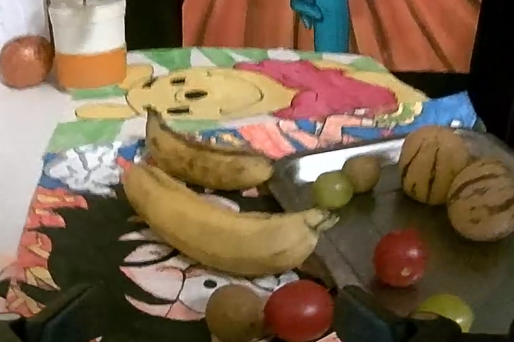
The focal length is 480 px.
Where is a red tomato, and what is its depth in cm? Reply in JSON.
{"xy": [298, 310], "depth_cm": 20.1}
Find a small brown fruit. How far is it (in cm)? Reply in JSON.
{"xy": [363, 172], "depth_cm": 31.0}
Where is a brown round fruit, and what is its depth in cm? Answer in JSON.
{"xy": [235, 314], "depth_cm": 20.1}
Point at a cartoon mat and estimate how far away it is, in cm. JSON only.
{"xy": [96, 246], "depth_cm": 27.0}
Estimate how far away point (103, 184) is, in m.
0.33
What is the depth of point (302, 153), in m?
0.34
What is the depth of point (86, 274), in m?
0.25
